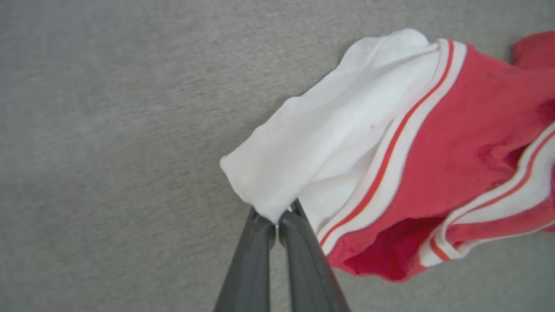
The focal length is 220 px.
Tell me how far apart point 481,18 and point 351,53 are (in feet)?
0.44

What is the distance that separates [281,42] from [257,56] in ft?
0.07

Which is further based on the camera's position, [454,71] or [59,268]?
[454,71]

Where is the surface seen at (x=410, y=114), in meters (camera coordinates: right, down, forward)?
(0.100, -0.031, 0.161)

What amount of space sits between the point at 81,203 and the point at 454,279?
26.3 cm

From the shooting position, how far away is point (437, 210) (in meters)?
0.16

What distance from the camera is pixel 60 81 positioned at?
135 millimetres

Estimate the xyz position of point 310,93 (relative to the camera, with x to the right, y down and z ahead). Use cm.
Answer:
(2.3, -4.2, 14.7)

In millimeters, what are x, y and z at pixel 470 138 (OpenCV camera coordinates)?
(154, -14, 169)

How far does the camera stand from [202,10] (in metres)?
0.15

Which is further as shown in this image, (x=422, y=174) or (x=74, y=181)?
(x=422, y=174)

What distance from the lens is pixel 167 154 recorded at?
5.36 inches

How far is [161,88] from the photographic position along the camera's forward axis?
14.0 centimetres

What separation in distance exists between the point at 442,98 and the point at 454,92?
0.043ft

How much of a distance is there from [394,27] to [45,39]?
0.25 meters

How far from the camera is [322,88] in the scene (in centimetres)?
14.9

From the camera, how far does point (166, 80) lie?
140 mm

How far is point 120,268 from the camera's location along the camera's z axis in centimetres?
13.0

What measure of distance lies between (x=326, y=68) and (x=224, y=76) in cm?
7.1

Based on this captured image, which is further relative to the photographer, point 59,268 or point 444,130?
point 444,130

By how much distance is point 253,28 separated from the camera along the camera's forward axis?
150 millimetres
